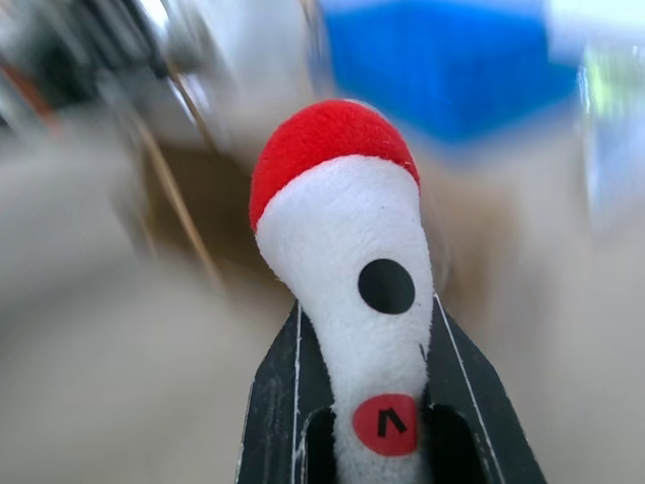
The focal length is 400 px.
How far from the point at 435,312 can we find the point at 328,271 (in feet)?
0.071

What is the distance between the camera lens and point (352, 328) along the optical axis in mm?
61

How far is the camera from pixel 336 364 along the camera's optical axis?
61mm

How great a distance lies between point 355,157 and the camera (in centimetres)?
6.9

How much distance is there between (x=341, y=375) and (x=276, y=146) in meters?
0.043

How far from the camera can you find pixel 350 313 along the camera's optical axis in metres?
0.062

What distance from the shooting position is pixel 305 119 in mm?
75

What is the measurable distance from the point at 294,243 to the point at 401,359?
0.082 feet

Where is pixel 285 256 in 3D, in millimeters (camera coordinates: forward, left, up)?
(69, 6, -3)

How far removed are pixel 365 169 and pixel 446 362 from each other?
1.33 inches

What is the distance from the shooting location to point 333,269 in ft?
0.208

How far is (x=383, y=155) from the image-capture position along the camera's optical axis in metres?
0.071

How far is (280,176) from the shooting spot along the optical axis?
0.072 m

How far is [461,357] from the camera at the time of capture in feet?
0.212

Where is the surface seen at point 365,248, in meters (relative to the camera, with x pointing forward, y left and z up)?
(0.063, -0.007, -0.001)

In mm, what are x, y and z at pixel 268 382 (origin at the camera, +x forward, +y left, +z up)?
(61, 8, -22)

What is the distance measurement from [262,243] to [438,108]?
0.376m

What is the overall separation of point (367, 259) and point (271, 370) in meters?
0.023
